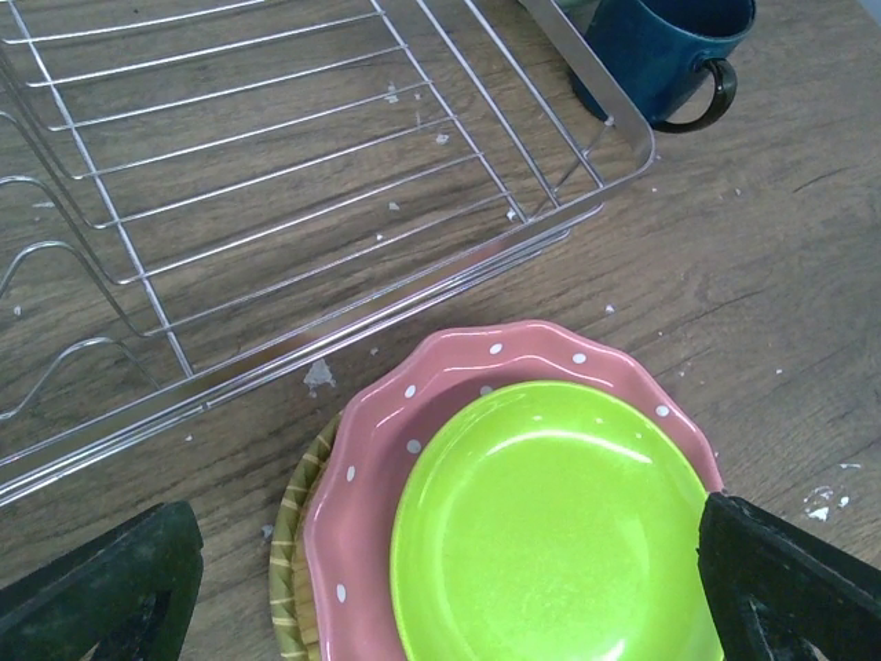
Is the green plate at pixel (549,523) sitting left or right of the fingertips?
A. right
B. left
A. right
fingers -> the mug at pixel (662,50): lateral, vertical, depth?
A. 129 millimeters left, then 92 millimeters up, then 290 millimeters forward
B. 129 millimeters right, then 92 millimeters down, then 290 millimeters forward
C. 129 millimeters left, then 92 millimeters down, then 290 millimeters forward
D. 129 millimeters right, then 92 millimeters up, then 290 millimeters forward
D. 129 millimeters right, then 92 millimeters up, then 290 millimeters forward
Which way is the striped olive-yellow disc at pixel (289,551) from the gripper, left or right?
A. left
B. right
A. left
How far sideways must you move the gripper to be aligned with the rack at pixel (276,179)?
A. 99 millimeters left
B. 99 millimeters right
A. 99 millimeters left
Seen from my wrist camera, is the striped olive-yellow disc at pixel (289,551) above or below my line, and how far?
A. 103 millimeters up
B. 103 millimeters down
B. 103 millimeters down
Question for the scene: gripper goes 49 millimeters ahead in its facing direction — is the striped olive-yellow disc at pixel (289,551) still beyond it?
A. Yes
B. No
A. Yes
